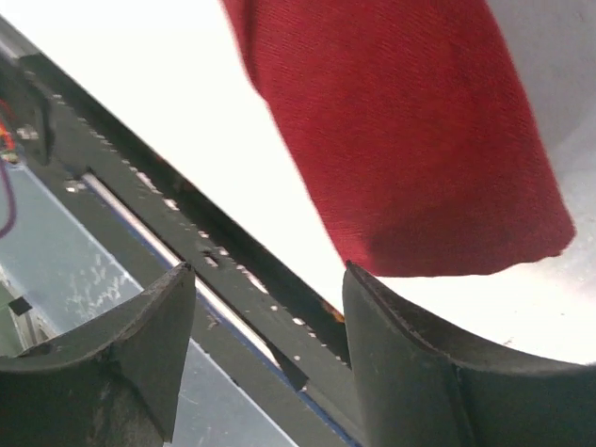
Identify the one closer to the camera: the surface at 166,405 or the surface at 331,199. Answer in a sentence.

Comparing the surface at 166,405 and the surface at 331,199, the smaller distance from the camera belongs to the surface at 166,405.

For this photo, is the surface at 442,388 or the surface at 155,385 closer to the camera? Answer in a sentence.

Between the surface at 442,388 and the surface at 155,385, the one more in the foreground is the surface at 442,388.

Is the surface at 436,346 in excess of 40 millimetres from the lens?

Yes

